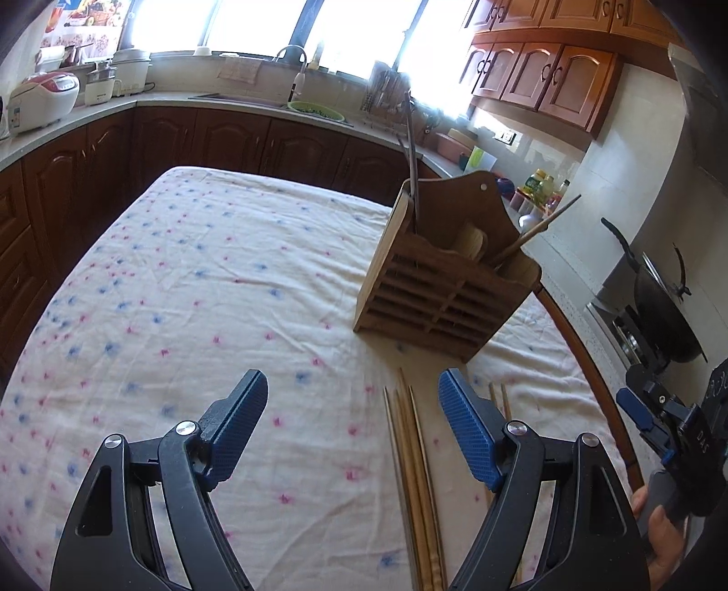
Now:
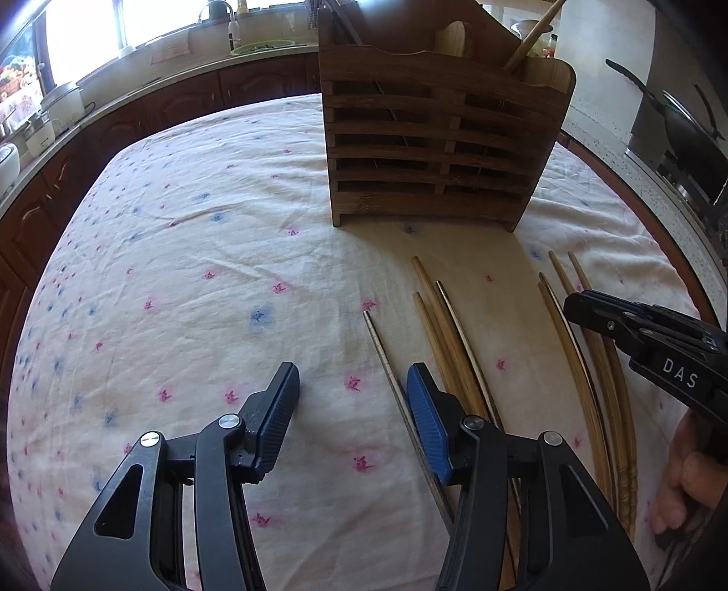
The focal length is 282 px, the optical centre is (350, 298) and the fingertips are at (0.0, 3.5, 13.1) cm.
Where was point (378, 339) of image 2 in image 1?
[371, 410]
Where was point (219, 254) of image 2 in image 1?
[276, 324]
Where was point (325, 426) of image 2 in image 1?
[333, 450]
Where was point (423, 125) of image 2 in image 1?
[433, 292]
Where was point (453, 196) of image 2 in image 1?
[434, 335]
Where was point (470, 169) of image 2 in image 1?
[450, 322]
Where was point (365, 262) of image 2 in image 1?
[369, 362]
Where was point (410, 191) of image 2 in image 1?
[409, 325]
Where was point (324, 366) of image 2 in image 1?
[338, 417]
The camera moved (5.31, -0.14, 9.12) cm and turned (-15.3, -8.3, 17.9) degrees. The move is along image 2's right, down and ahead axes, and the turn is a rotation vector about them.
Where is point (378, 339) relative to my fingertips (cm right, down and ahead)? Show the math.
Match in image 1: (371, 410)
Lens distortion: too large to triangulate
Depth: about 13.5 cm
Right of the camera = (x - centre x) * depth / focal length = (378 - 350) * 13.5 / 282 = 1.3 cm
Down from the camera = (y - centre y) * depth / focal length = (339 - 298) * 13.5 / 282 = 2.0 cm
From the fingertips = (right, down, depth) - fingertips = (1.3, 2.0, 13.5) - (0.0, 3.5, 13.1) = (1.3, -1.5, 0.4) cm
Between the fingers? maybe
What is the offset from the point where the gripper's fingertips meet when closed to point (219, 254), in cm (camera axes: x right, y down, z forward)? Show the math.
Match in image 1: (276, 324)
Lens distortion: too large to triangulate
Depth: about 16.7 cm
Right of the camera: about -8.5 cm
Down from the camera: about -2.9 cm
From the fingertips = (right, down, depth) - fingertips = (-8.5, -2.9, 16.7) - (0.0, 3.5, 13.1) = (-8.5, -6.4, 3.6) cm
Between the fingers? no
